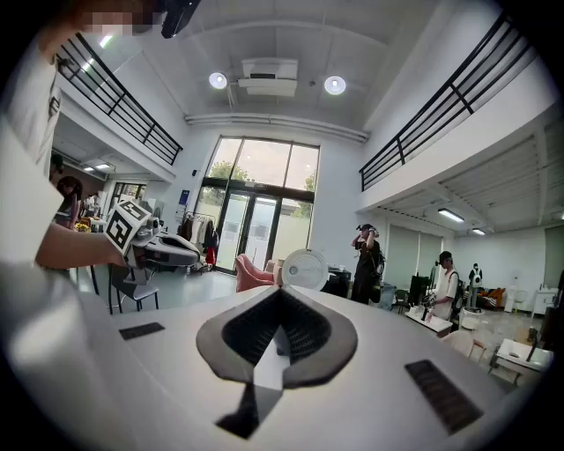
The spot at pixel (263, 167) lies at roughly 4.06 m from the camera.
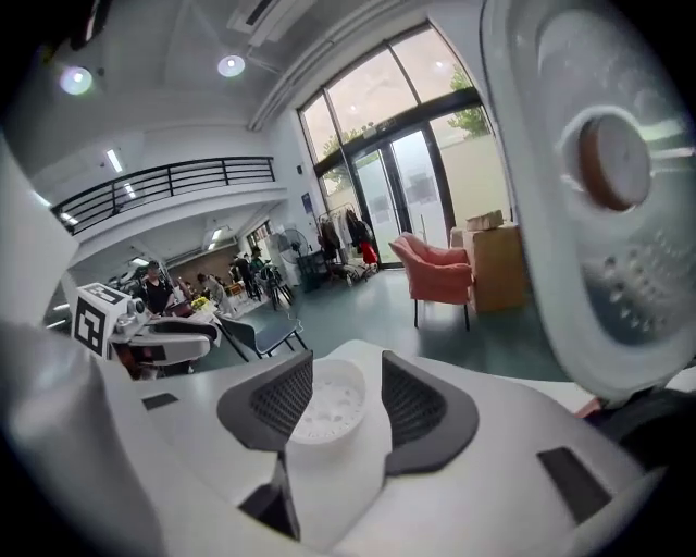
The spot at pixel (213, 202) lies at roughly 2.89 m from the camera.
